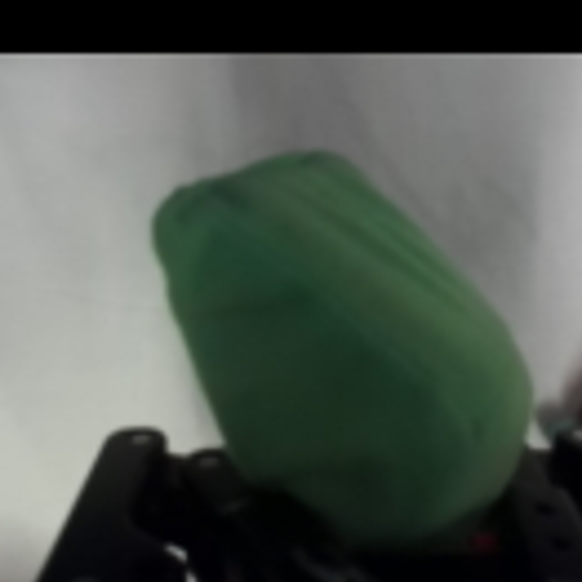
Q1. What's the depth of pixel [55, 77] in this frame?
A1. Around 20.8 cm.

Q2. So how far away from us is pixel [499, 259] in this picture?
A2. The camera is 22.4 cm from pixel [499, 259].

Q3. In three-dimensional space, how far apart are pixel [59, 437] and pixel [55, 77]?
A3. Roughly 14.6 cm in a straight line.

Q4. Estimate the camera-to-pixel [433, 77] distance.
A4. That's 21.5 cm.

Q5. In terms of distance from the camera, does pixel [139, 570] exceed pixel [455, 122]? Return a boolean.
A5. false

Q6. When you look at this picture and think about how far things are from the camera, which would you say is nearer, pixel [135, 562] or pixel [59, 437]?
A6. Going with pixel [135, 562].

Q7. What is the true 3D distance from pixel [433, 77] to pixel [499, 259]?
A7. 7.6 cm

